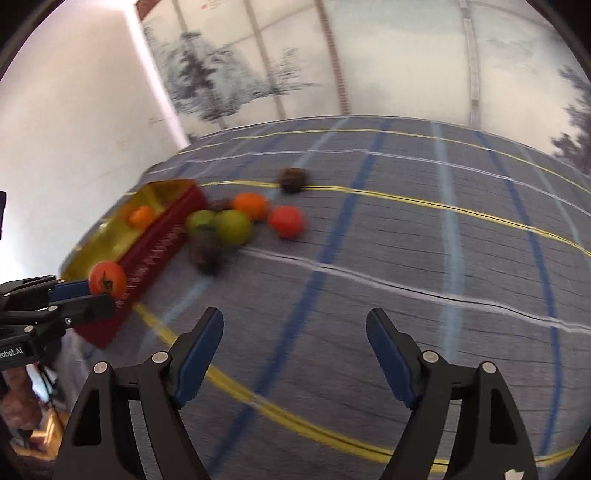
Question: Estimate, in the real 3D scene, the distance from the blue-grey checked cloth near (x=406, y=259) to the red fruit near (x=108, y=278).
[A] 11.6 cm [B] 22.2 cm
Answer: [B]

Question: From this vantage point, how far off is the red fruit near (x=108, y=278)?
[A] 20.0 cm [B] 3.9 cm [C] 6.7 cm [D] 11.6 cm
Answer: [D]

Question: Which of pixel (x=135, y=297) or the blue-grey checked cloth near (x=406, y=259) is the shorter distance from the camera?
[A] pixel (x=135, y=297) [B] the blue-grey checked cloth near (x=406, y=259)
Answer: [B]

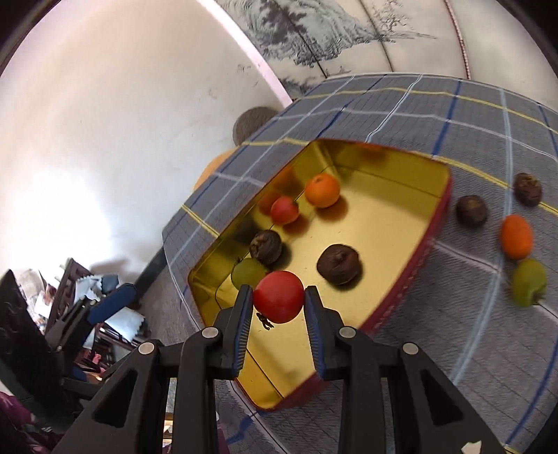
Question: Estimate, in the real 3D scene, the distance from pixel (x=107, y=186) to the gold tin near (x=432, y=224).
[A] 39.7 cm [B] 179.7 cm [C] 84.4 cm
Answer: [B]

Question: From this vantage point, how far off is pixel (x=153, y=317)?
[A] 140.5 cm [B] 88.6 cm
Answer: [A]

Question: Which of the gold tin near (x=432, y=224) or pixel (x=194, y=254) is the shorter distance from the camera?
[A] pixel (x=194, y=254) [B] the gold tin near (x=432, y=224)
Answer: [B]

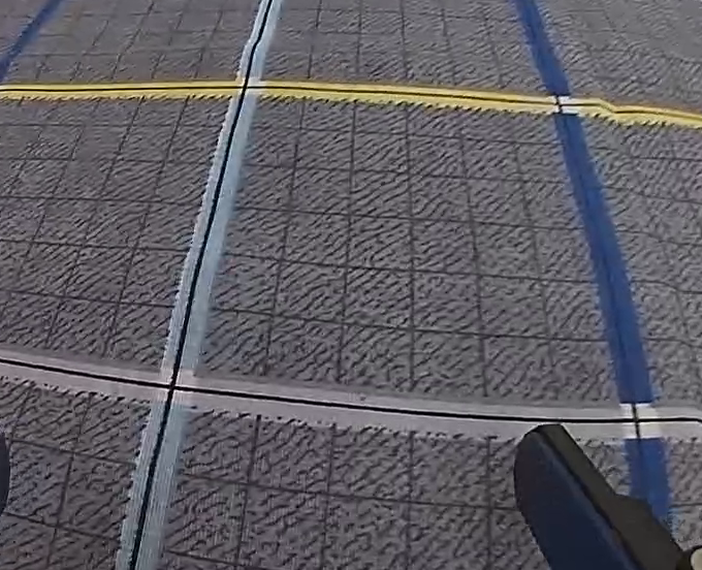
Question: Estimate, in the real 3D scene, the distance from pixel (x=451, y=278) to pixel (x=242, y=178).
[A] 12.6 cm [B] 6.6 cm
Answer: [B]

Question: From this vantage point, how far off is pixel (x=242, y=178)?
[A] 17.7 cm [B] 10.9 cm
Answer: [A]

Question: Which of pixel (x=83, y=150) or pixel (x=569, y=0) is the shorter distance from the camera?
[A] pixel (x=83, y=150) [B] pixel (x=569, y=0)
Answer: [A]

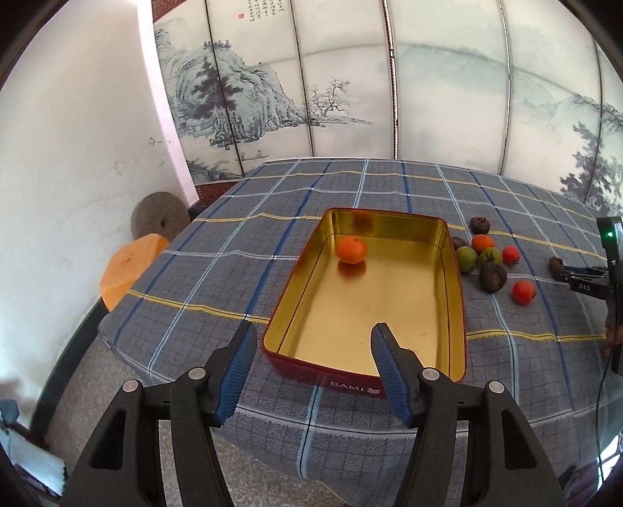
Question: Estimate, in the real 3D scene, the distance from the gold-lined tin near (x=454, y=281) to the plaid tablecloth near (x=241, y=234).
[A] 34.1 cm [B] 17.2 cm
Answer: [A]

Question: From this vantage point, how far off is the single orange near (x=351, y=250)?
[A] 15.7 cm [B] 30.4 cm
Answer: [B]

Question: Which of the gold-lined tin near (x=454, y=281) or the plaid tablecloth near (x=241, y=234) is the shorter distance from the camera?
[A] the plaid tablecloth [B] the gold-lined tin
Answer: [B]

